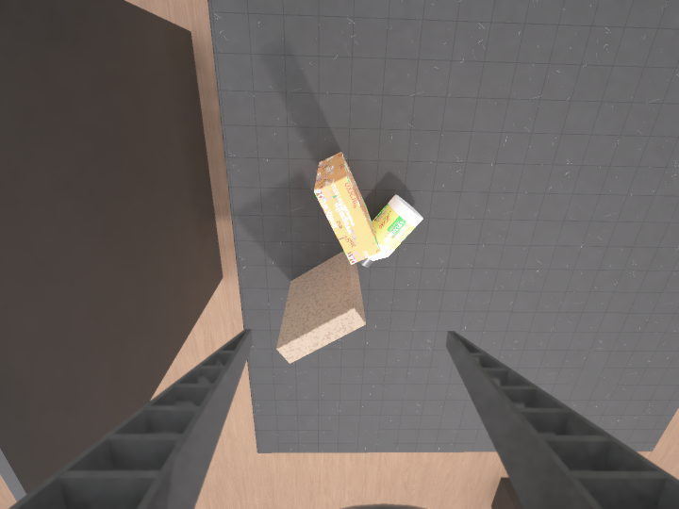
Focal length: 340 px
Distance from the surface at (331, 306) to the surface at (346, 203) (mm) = 136
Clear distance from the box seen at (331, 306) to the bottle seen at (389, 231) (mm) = 7
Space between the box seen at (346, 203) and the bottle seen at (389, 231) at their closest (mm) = 14
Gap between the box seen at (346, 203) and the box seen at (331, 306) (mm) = 51
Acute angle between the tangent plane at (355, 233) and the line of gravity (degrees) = 90
